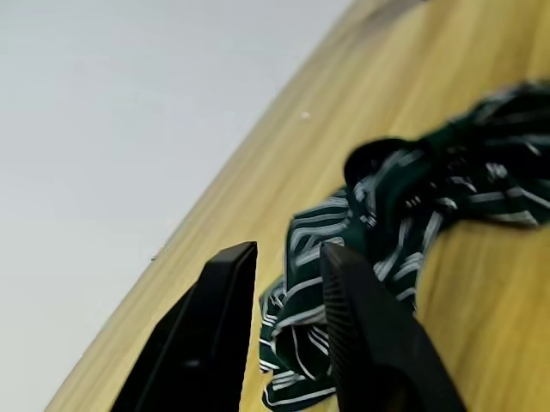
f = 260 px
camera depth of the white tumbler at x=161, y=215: Not visible.
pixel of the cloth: x=405, y=215
